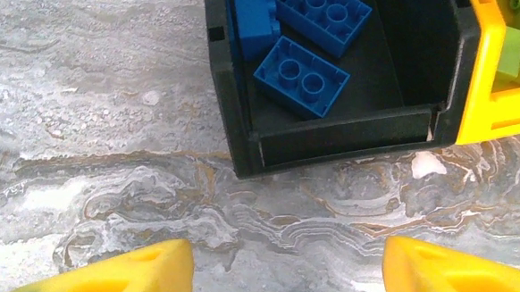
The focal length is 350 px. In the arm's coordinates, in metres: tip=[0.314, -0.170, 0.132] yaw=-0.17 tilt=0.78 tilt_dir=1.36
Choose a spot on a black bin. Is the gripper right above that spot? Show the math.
Black bin: pixel (222, 45)
Spot straight below the gripper: (278, 251)
Gap right in the picture ≈ -0.026 m
Gap up in the picture ≈ 0.085 m
Picture right, in the arm's axes = (cos(yaw), sin(yaw)) = (cos(-0.17), sin(-0.17)) = (0.986, -0.169)
Picture up, in the arm's axes = (-sin(yaw), cos(yaw)) = (0.169, 0.986)
Move = gap right * picture right + gap up * picture up = -0.026 * (0.986, -0.169) + 0.085 * (0.169, 0.986) = (-0.011, 0.088) m
Goal = tip + move = (0.314, -0.170) + (-0.011, 0.088) = (0.303, -0.082) m
Distance to move = sqrt((-0.011)^2 + 0.088^2) = 0.089 m
Lined up (within 0.02 m)? 0.089 >= 0.02, so no
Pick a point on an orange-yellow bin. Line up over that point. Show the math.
Orange-yellow bin: pixel (478, 103)
Spot straight below the gripper: (278, 251)
Gap right in the picture ≈ 0.098 m
Gap up in the picture ≈ 0.071 m
Picture right, in the arm's axes = (cos(yaw), sin(yaw)) = (cos(-0.17), sin(-0.17)) = (0.986, -0.169)
Picture up, in the arm's axes = (-sin(yaw), cos(yaw)) = (0.169, 0.986)
Move = gap right * picture right + gap up * picture up = 0.098 * (0.986, -0.169) + 0.071 * (0.169, 0.986) = (0.109, 0.053) m
Goal = tip + move = (0.314, -0.170) + (0.109, 0.053) = (0.423, -0.117) m
Distance to move = sqrt(0.109^2 + 0.053^2) = 0.121 m
Lined up before moving (within 0.02 m)? 0.121 >= 0.02, so no
